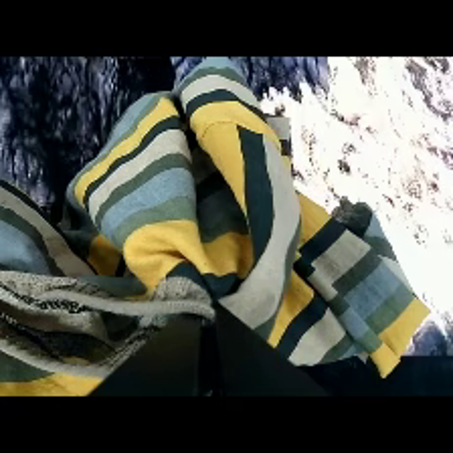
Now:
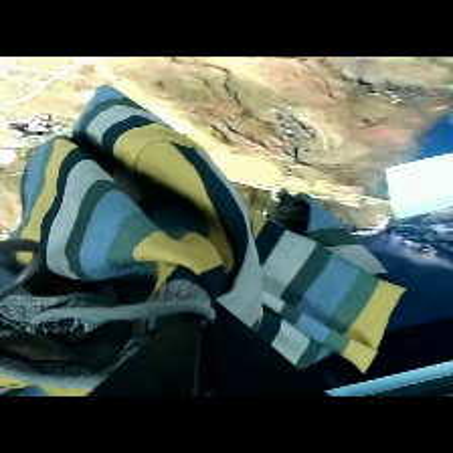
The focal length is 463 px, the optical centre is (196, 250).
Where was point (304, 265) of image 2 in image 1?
[356, 265]
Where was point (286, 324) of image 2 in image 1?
[330, 314]
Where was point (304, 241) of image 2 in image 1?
[360, 243]
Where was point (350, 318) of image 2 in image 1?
[385, 323]
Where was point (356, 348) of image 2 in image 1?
[385, 352]
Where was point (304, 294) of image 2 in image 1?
[351, 290]
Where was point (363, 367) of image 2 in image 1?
[384, 372]
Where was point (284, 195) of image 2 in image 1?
[345, 201]
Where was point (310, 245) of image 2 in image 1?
[364, 248]
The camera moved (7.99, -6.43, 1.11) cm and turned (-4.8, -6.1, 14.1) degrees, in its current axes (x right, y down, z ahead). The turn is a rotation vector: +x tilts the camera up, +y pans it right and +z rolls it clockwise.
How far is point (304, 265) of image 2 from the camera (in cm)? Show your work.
In image 1: (356, 265)
Lens distortion: small
Without the rotation = (356, 265) rotated by (4.8, 6.1, -14.1) degrees = (408, 179)
Parallax in x = 408 - 304 = 104 px
Pixels from centre = 408 - 196 = 212 px
Depth = (focal length * move right - pixels from centre * move ahead) / parallax = (463 * 7.99 - 212 * 1.11) / 104 = (3699.37 - 235.32) / 104 = 3464.05 / 104 = 33.3 cm
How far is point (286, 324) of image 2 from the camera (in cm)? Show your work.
In image 1: (330, 314)
Lens distortion: small
Without the rotation = (330, 314) rotated by (4.8, 6.1, -14.1) degrees = (391, 235)
Parallax in x = 391 - 286 = 105 px
Pixels from centre = 391 - 196 = 195 px
Depth = (focal length * move right - pixels from centre * move ahead) / parallax = (463 * 7.99 - 195 * 1.11) / 105 = (3699.37 - 216.45) / 105 = 3482.92 / 105 = 33.2 cm
